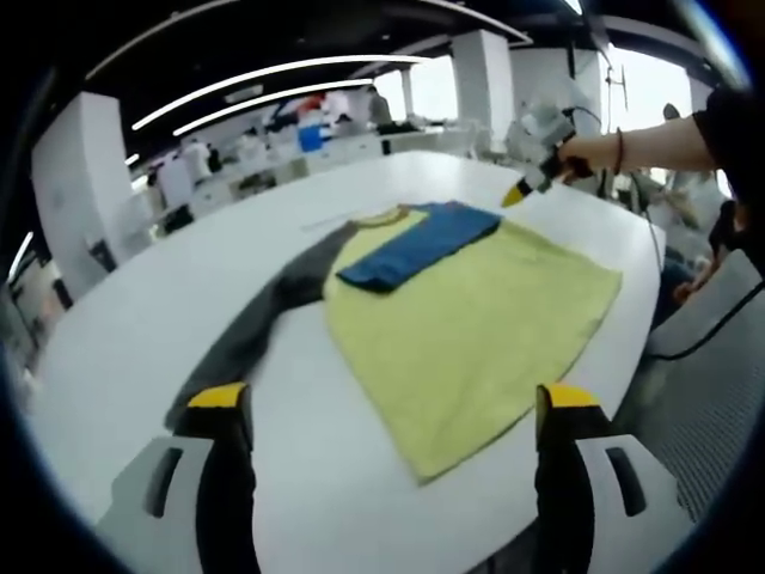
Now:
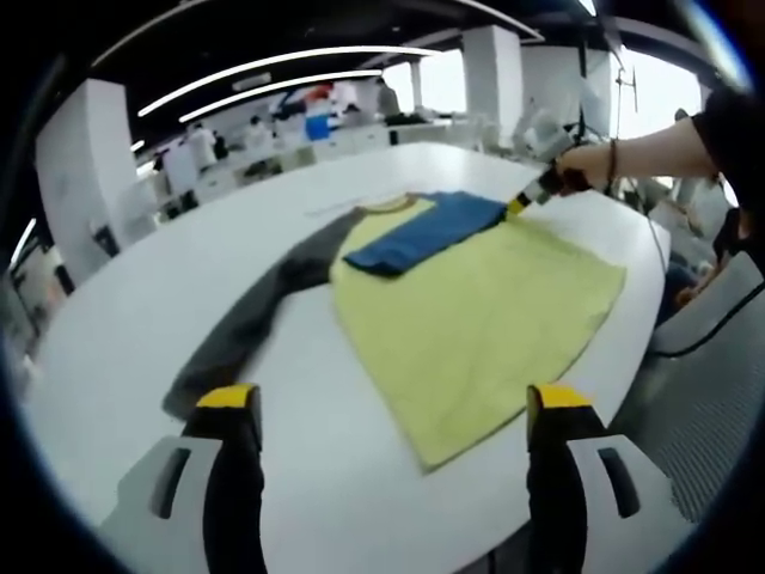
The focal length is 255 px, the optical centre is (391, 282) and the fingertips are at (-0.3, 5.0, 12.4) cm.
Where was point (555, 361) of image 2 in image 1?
[550, 369]
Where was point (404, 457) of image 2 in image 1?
[399, 470]
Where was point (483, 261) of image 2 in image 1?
[477, 271]
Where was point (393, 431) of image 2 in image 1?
[388, 444]
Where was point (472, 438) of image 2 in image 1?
[468, 449]
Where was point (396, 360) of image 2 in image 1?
[390, 375]
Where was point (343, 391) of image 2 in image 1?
[338, 407]
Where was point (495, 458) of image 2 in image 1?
[493, 467]
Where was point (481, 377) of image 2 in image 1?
[475, 389]
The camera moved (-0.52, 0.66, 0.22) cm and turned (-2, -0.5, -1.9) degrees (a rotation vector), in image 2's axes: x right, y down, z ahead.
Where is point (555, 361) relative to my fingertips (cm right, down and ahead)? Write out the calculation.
In image 1: (550, 369)
Lens distortion: too large to triangulate
Depth by eye ≈ 18.9 cm
Right of the camera ≈ 14.9 cm
Down from the camera ≈ 7.3 cm
From the fingertips = (right, down, depth) - fingertips = (14.9, 7.3, 18.9) - (-0.3, 5.0, 12.4) = (15.2, 2.3, 6.5) cm
Between the fingers? no
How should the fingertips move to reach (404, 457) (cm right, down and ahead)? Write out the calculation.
In image 1: (399, 470)
Lens distortion: too large to triangulate
Depth by eye ≈ 14.8 cm
Right of the camera ≈ 0.9 cm
Down from the camera ≈ 12.3 cm
From the fingertips = (right, down, depth) - fingertips = (0.9, 12.3, 14.8) - (-0.3, 5.0, 12.4) = (1.2, 7.3, 2.4) cm
Between the fingers? no
